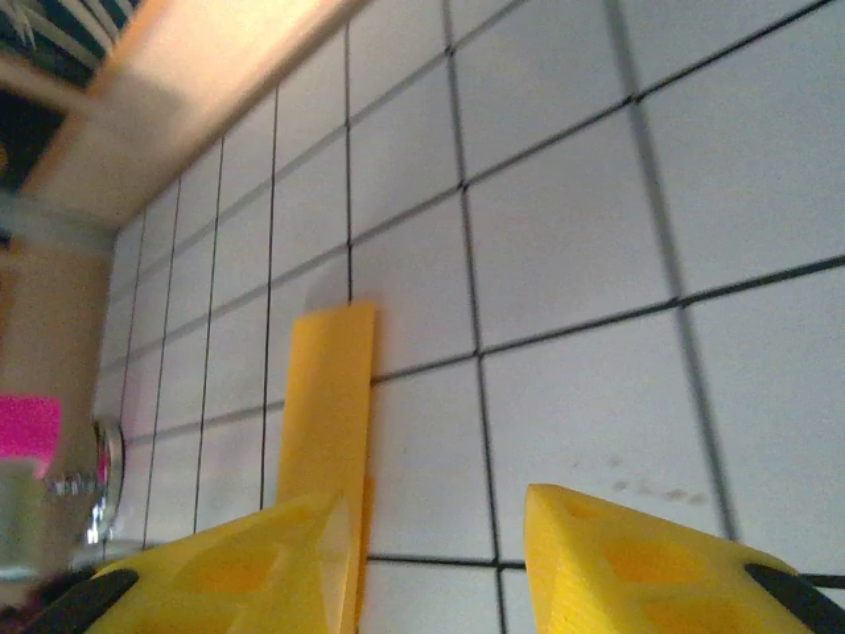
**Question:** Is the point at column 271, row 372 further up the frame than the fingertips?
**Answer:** Yes

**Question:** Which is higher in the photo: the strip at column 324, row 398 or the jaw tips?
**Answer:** The strip at column 324, row 398

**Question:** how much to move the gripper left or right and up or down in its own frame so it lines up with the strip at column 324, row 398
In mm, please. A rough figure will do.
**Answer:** Left: 68 mm, then down: 127 mm

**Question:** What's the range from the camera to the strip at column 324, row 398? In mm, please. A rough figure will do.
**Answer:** Roughly 347 mm

